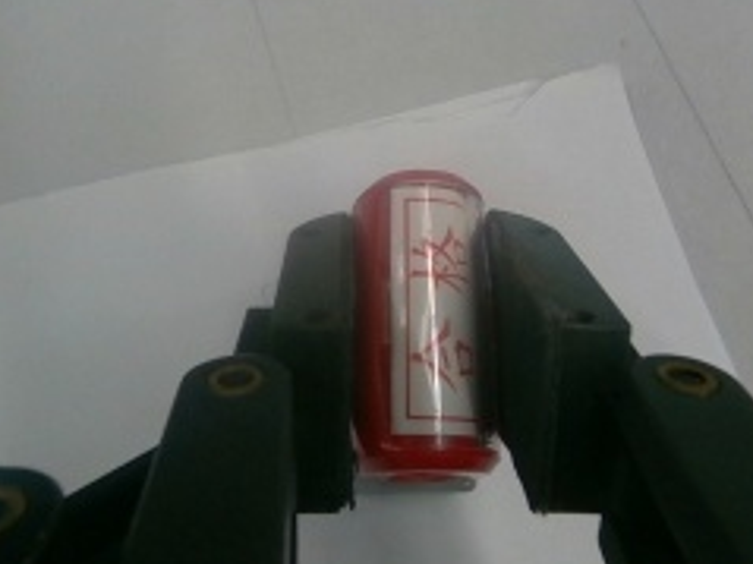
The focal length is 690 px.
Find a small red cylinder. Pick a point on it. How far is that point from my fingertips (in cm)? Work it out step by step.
Where the fingertips would meet: pixel (411, 285), depth ~ 11.2 cm
Small red cylinder: pixel (420, 426), depth ~ 9.0 cm
Ahead = object depth - fingertip depth = 9.0 - 11.2 = -2.2 cm
Right of the fingertips ~ -0.1 cm
Down from the fingertips ~ 1.7 cm
Straight-line distance = sqrt(ahead**2 + right**2 + down**2) = sqrt((-2.2)**2 + (-0.1)**2 + 1.7**2) = 2.8 cm
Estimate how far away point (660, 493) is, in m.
0.061
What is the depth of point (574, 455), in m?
0.077
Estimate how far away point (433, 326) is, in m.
0.094
